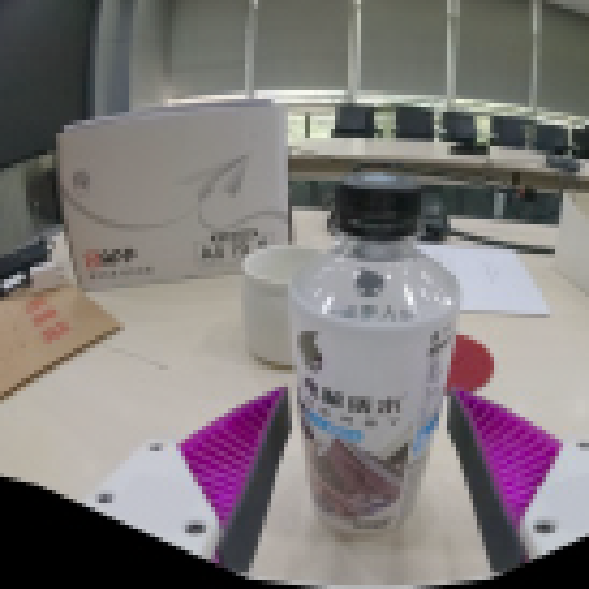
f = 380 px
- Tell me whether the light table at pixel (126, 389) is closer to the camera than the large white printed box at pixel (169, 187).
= yep
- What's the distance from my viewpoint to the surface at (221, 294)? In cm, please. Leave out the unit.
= 46.1
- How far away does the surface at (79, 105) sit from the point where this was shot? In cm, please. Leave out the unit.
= 351.7
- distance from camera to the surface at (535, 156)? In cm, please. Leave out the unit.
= 175.6
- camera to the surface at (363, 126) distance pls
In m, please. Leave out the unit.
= 4.217
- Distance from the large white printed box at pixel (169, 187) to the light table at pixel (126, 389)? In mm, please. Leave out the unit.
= 248
